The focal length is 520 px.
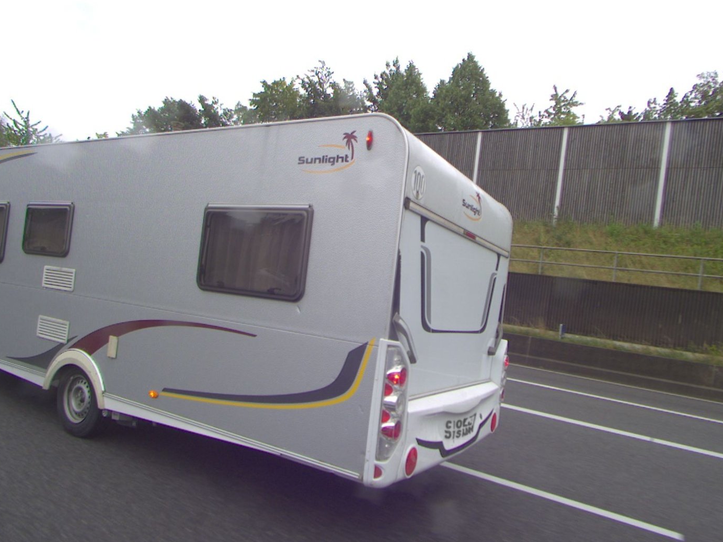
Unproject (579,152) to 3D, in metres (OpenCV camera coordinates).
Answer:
(1.23, -0.64, 2.90)

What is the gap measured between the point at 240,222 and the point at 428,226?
1363mm

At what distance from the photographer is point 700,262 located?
17480mm

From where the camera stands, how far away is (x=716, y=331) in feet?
48.7

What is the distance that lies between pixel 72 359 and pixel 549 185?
3.95 metres

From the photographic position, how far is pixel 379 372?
2859mm

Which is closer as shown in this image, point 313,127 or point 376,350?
point 376,350

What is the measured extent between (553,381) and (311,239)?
1612 millimetres

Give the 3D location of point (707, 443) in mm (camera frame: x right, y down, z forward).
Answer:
(5228, 2505, 7588)

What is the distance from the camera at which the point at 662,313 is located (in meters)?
15.6

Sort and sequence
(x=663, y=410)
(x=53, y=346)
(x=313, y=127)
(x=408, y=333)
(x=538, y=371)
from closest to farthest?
(x=538, y=371) → (x=408, y=333) → (x=313, y=127) → (x=53, y=346) → (x=663, y=410)

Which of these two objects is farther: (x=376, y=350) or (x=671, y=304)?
(x=671, y=304)

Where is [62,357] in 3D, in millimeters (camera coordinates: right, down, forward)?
(-2526, 708, 4398)

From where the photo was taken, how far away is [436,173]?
2753 mm

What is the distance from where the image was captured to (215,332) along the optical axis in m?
3.48

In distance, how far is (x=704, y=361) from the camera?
1423 cm

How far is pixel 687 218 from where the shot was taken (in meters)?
20.3

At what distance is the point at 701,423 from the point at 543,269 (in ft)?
30.9

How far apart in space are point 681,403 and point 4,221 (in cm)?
1344

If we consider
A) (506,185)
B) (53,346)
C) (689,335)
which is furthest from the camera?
(689,335)

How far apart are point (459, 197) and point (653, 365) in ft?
47.8

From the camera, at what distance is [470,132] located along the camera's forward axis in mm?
2692

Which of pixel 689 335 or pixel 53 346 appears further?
pixel 689 335
